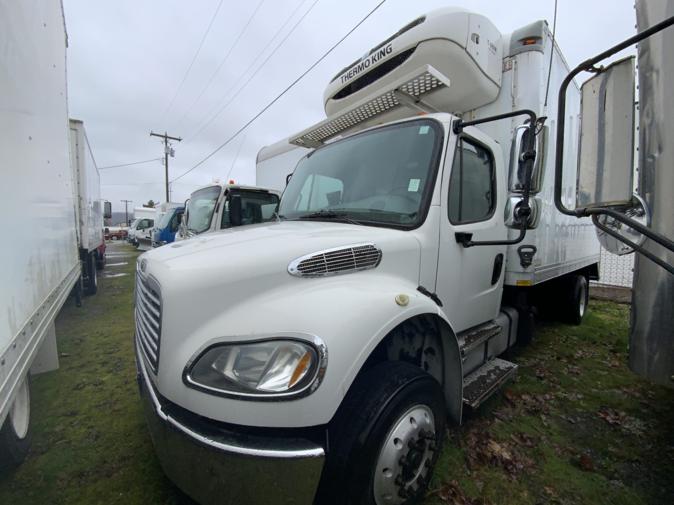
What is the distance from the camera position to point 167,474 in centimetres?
158

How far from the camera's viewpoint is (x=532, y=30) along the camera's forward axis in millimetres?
3266

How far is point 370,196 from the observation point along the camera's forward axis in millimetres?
2518

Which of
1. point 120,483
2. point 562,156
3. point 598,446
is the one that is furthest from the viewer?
point 598,446

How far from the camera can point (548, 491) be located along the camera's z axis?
216 centimetres

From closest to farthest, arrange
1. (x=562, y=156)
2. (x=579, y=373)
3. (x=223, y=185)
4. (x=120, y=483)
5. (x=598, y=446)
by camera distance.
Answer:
1. (x=562, y=156)
2. (x=120, y=483)
3. (x=598, y=446)
4. (x=579, y=373)
5. (x=223, y=185)

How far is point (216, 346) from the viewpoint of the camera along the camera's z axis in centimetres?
145

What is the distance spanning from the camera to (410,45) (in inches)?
121

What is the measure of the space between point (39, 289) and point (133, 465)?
1428 mm

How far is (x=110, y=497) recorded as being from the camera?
2051 millimetres

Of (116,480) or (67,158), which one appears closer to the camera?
(116,480)

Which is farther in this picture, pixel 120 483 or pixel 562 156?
pixel 120 483

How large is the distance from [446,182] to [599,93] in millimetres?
1000

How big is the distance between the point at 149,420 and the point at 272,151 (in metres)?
7.37

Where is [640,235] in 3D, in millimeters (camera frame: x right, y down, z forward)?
(1419, -78, 1526)

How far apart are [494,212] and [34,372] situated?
4.85 meters

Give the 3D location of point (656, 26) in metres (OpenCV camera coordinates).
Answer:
(1.12, -0.79, 1.14)

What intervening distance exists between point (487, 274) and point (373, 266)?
1569mm

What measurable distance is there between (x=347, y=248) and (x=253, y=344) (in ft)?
2.52

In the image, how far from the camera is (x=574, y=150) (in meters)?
4.22

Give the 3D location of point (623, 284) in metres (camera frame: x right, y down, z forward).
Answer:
(9.10, 1.03, 10.41)

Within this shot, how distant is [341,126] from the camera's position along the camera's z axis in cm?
371

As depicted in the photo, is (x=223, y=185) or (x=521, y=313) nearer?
(x=521, y=313)
